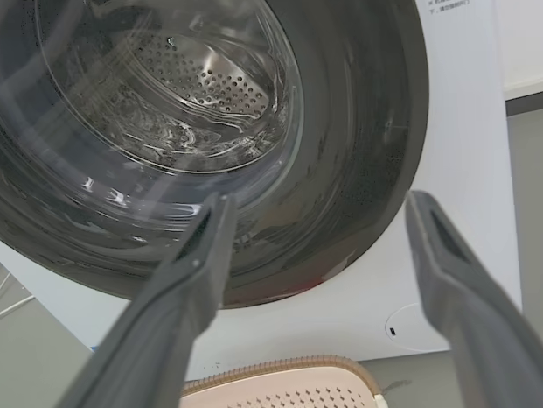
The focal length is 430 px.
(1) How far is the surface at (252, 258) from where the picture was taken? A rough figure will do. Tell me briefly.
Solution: Measured from the camera, the surface at (252, 258) is 46 centimetres away.
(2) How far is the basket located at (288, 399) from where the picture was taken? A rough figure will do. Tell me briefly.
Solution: Measured from the camera, the basket located at (288, 399) is 56 centimetres away.
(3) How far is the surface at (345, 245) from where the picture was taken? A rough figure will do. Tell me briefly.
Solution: Measured from the camera, the surface at (345, 245) is 42 centimetres away.
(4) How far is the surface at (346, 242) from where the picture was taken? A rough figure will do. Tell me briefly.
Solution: Measured from the camera, the surface at (346, 242) is 42 centimetres away.
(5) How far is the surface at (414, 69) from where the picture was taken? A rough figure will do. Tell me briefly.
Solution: Measured from the camera, the surface at (414, 69) is 29 centimetres away.
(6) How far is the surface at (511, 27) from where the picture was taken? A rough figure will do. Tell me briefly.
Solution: Measured from the camera, the surface at (511, 27) is 86 centimetres away.
